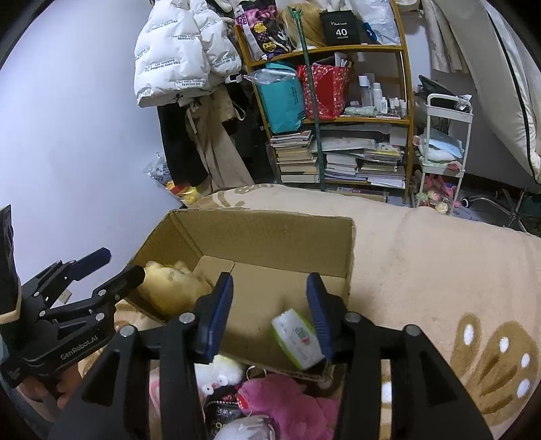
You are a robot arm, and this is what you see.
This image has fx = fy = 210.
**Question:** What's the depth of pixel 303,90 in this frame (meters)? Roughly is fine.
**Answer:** 0.77m

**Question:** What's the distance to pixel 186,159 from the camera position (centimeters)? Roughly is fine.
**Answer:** 94cm

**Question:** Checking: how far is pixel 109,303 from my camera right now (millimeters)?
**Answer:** 111mm

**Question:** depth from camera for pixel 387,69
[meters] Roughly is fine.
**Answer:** 0.70m

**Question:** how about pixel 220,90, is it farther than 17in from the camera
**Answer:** yes

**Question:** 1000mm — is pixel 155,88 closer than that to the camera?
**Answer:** yes

